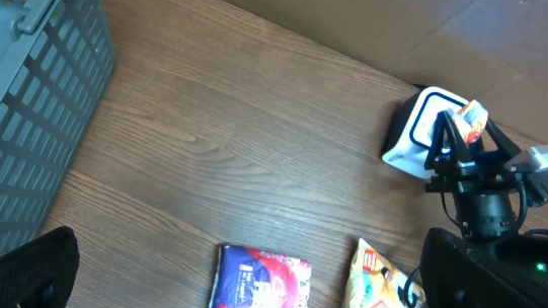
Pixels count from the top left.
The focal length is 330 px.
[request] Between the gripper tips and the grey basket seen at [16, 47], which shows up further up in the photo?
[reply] The grey basket seen at [16, 47]
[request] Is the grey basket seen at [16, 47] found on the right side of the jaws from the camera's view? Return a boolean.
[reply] False
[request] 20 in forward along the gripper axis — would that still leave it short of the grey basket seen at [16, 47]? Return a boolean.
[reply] False
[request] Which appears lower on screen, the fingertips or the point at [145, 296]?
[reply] The point at [145, 296]
